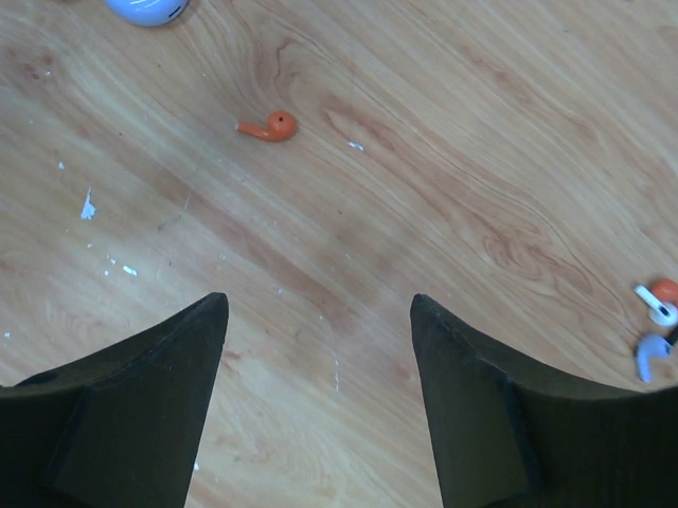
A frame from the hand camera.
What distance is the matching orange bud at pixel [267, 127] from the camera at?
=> About 241 millimeters.
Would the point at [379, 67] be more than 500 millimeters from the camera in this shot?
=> No.
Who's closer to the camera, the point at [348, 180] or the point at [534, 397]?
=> The point at [534, 397].
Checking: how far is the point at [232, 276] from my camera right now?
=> About 245 millimeters.
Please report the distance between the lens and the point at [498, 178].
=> About 256 millimeters.
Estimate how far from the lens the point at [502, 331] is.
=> About 263 millimeters.
